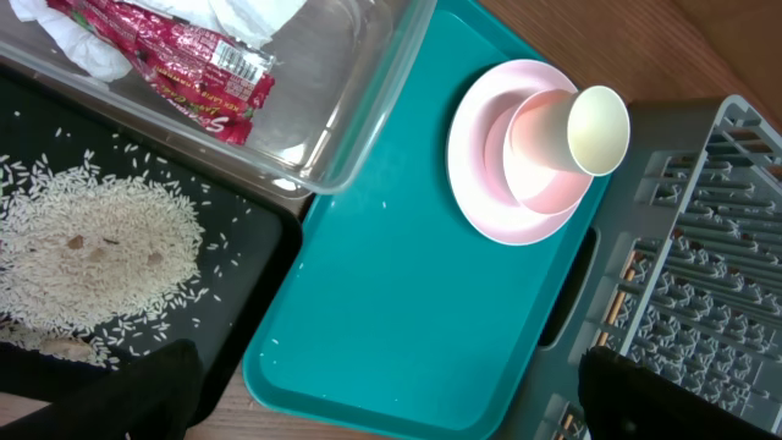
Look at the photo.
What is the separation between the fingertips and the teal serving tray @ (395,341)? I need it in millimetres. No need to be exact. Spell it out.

three hundred seventeen millimetres

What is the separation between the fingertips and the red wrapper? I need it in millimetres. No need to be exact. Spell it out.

two hundred forty millimetres

